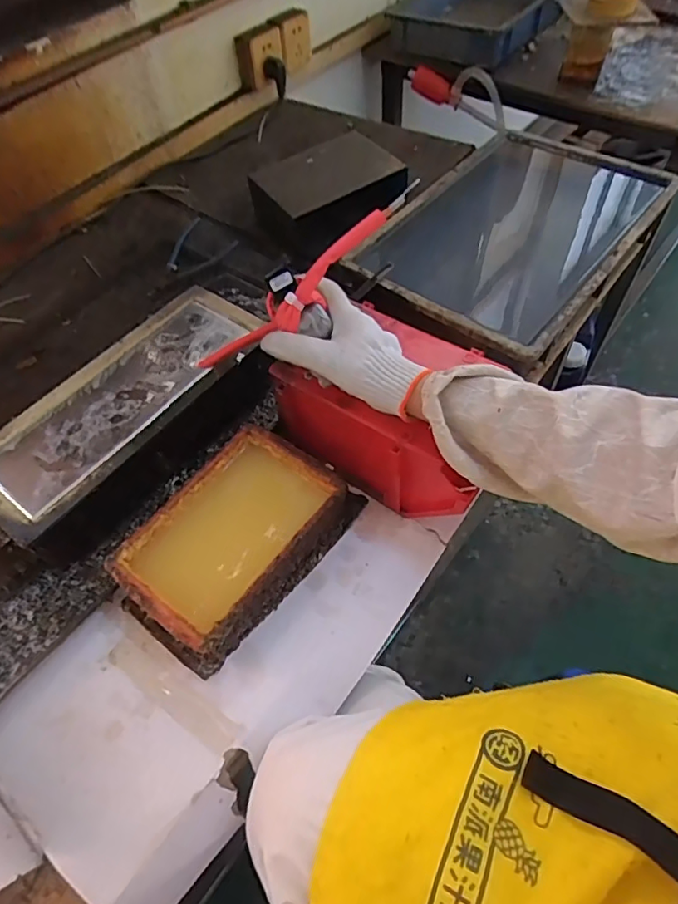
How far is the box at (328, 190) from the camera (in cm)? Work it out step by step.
Edge pixels: (268, 235), (382, 147)
Real size ≈ 22.7 cm
Size in the image = √((382 - 268)² + (235 - 147)²) = 144 px
Focal length ≈ 540 px
Depth = focal length · real size / size in the image = 540 · 22.7 / 144 = 85.1 cm
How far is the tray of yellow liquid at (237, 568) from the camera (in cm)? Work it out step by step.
Edge pixels: (312, 457), (149, 633)
Real size ≈ 23.2 cm
Size in the image = √((312 - 149)² + (633 - 457)²) = 240 px
Depth = focal length · real size / size in the image = 540 · 23.2 / 240 = 52.2 cm
